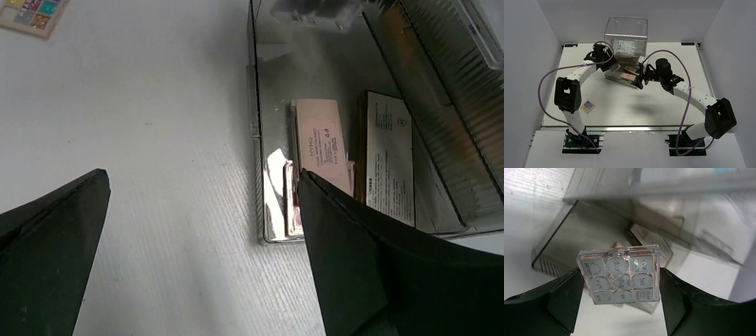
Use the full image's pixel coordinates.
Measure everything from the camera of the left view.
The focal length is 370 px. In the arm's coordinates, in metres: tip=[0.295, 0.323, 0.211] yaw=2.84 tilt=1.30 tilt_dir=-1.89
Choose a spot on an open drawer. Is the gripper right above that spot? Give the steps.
Open drawer: at (253, 109)
Where the gripper would land: (201, 243)
Gap right in the picture ≈ 0.049 m
Gap up in the picture ≈ 0.131 m
Picture right, in the arm's axes = (cos(yaw), sin(yaw)) = (cos(2.84), sin(2.84)) = (-0.955, 0.297)
Picture up, in the arm's axes = (-sin(yaw), cos(yaw)) = (-0.297, -0.955)
Move = gap right × picture right + gap up × picture up = 0.049 × (-0.955, 0.297) + 0.131 × (-0.297, -0.955) = (-0.086, -0.111) m
New position = tip + move = (0.295, 0.323) + (-0.086, -0.111) = (0.209, 0.212) m
Distance to move = √((-0.086)² + (-0.111)²) = 0.140 m
Lined up (within 0.02 m)? 0.140 ≥ 0.02, so no
